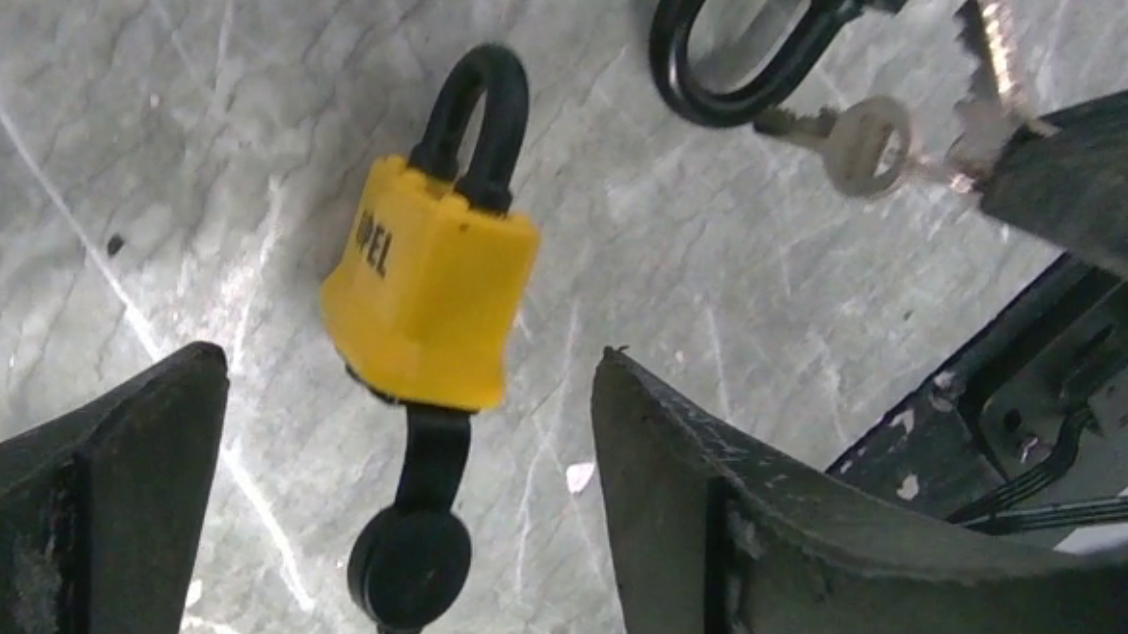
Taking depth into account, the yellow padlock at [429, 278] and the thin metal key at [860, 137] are 8.2 cm apart.
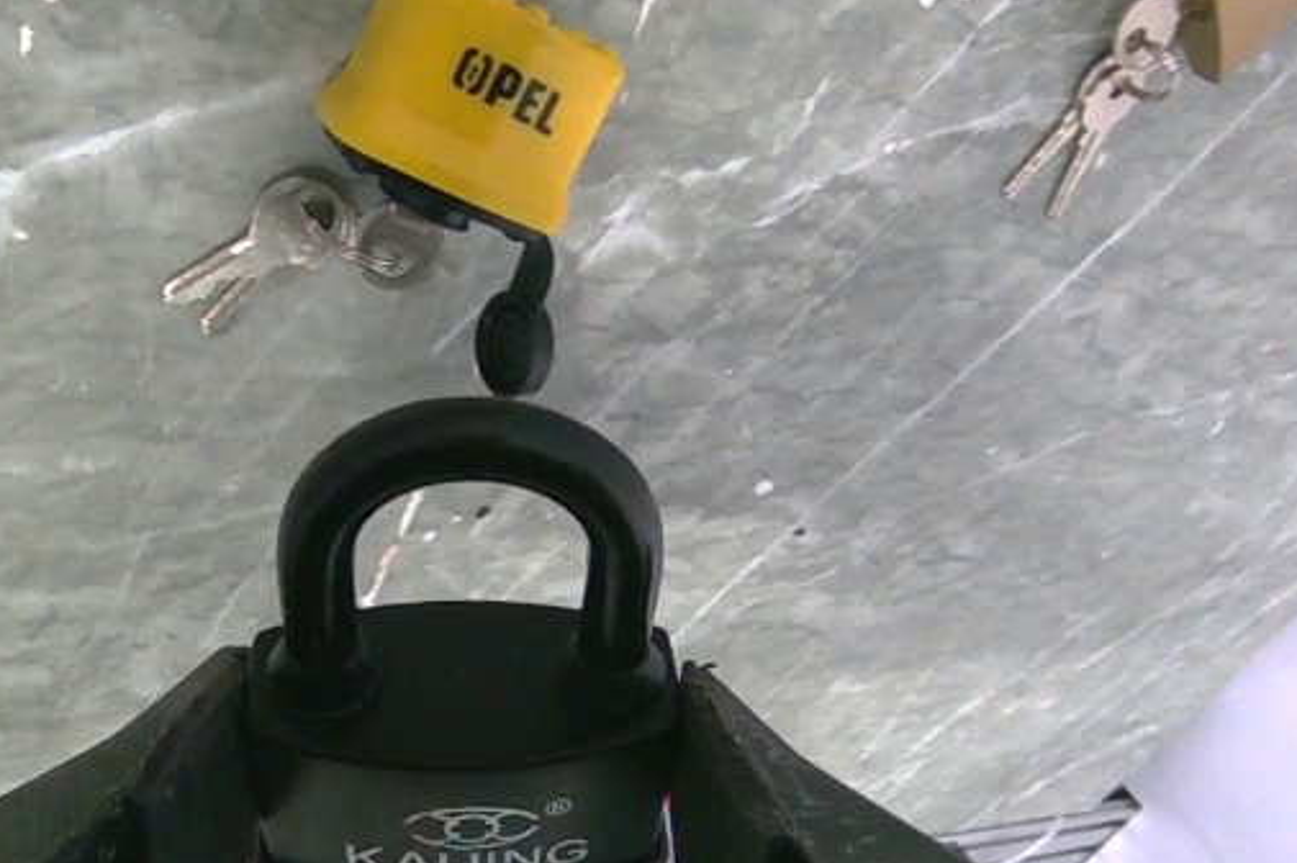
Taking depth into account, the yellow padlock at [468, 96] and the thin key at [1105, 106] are 19.6 cm apart.
